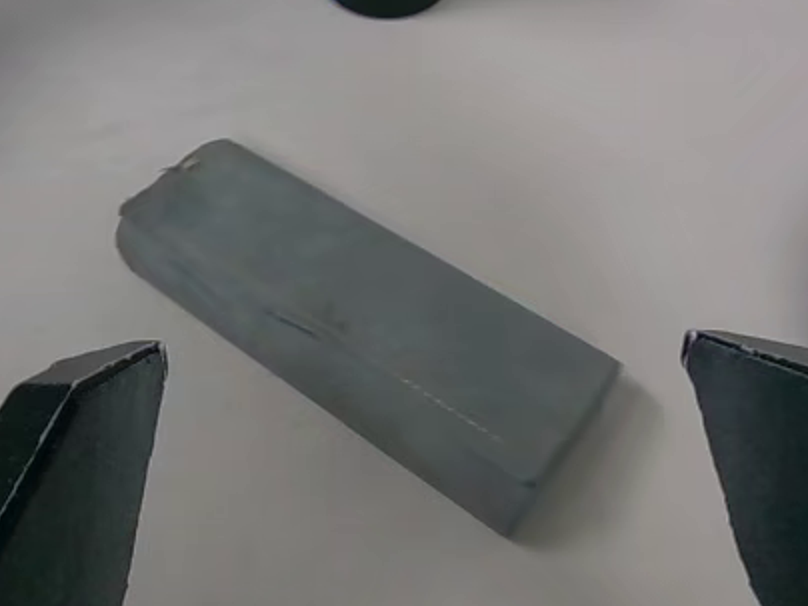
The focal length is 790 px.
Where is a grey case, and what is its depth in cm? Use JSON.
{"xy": [445, 371], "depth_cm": 21.6}
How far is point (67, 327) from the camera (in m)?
0.261
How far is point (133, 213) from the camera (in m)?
0.256
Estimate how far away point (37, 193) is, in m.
0.297
